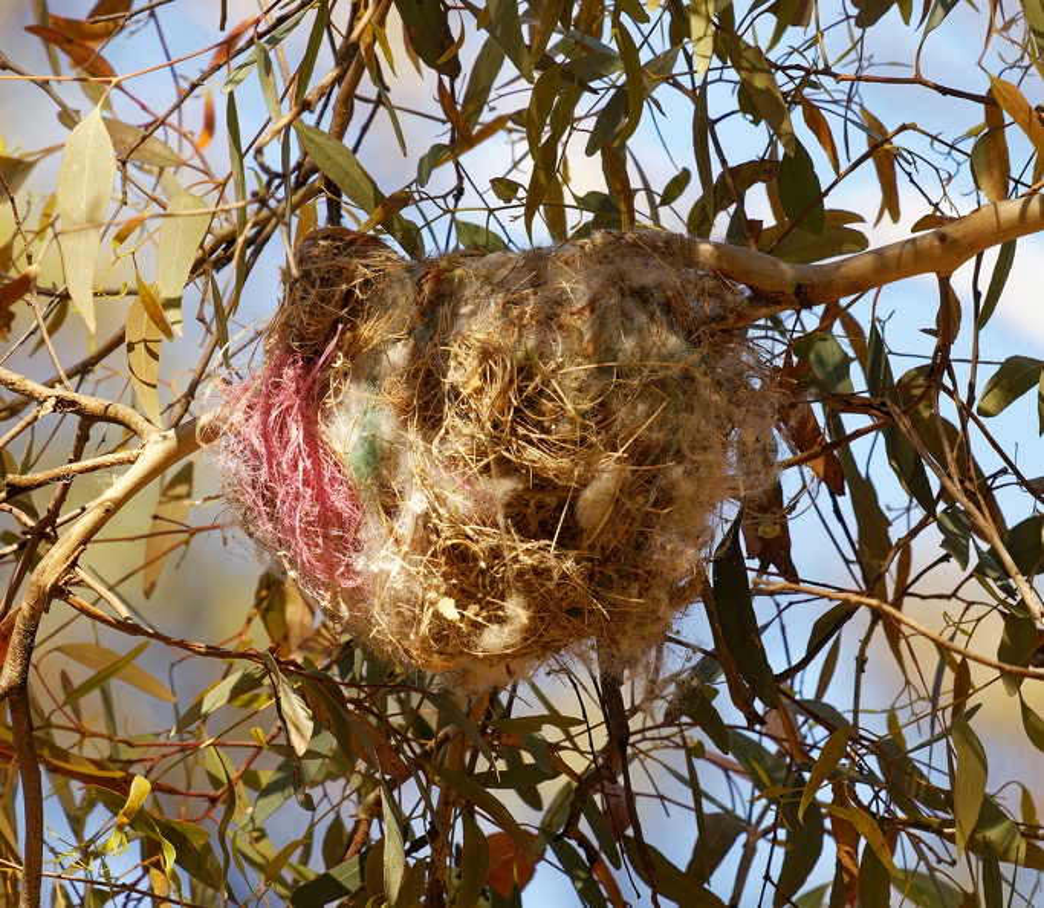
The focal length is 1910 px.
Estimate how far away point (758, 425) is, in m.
0.583
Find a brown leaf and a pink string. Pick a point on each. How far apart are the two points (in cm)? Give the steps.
Brown leaf: at (806, 427), depth: about 67.6 cm
Pink string: at (292, 470), depth: about 58.6 cm
Difference across the image: about 17.2 cm
Depth difference = 67.6 - 58.6 = 9.0 cm
Distance = sqrt(difference across the image^2 + depth difference^2) = sqrt(17.2^2 + 9.0^2) = 19.4 cm
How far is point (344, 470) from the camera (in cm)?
57.9
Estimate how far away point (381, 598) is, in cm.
56.8
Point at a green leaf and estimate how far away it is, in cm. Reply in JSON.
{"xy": [84, 207], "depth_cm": 55.5}
